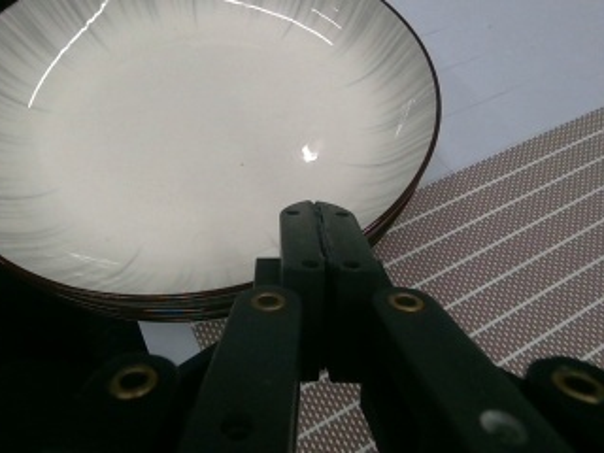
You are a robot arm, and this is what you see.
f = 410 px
**Question:** Measure the plate @ (165,142) to point (387,68), straight line. [m] Roughly is fine.
**Answer:** 0.11 metres

**Question:** Compute the norm of the vector from point (150,93) to point (270,404). [m] Roughly is fine.
**Answer:** 0.19 metres

**Question:** What is the depth value of point (536,119)? [m] Roughly is fine.
**Answer:** 0.22 metres

